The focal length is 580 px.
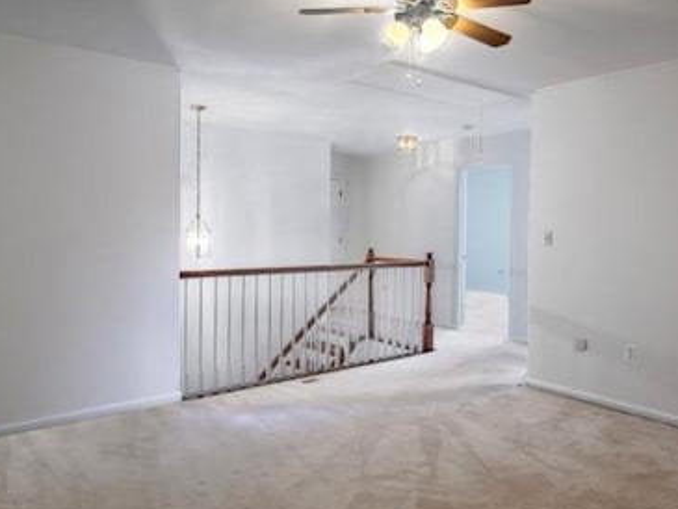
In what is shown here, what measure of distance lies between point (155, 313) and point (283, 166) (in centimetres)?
373

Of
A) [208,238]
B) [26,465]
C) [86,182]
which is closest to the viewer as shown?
[26,465]

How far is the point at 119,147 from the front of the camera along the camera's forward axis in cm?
415

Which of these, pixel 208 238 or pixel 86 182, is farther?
pixel 208 238

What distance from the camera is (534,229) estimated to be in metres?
4.57

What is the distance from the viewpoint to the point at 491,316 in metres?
8.01

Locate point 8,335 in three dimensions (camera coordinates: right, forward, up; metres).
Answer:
(-1.95, 3.82, -0.48)

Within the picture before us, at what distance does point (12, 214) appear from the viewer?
3802 mm

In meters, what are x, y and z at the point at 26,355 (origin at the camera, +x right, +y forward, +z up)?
(-1.88, 3.88, -0.62)

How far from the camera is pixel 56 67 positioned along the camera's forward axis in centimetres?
388

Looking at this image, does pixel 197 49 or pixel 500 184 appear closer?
pixel 197 49

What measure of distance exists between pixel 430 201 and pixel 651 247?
4142mm

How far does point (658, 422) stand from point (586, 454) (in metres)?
0.88

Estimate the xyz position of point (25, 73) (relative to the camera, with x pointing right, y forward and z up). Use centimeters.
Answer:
(-185, 378, 109)

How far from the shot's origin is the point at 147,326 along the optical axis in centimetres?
431

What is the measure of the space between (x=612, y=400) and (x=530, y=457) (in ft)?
4.04

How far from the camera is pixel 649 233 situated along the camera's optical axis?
3.73 m

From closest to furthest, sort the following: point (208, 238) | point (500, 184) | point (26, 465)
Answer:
point (26, 465)
point (208, 238)
point (500, 184)

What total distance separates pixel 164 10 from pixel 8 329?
83.6 inches

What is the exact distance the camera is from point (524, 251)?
634cm

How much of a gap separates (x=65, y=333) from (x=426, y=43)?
2.93m

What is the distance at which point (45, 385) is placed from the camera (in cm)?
394
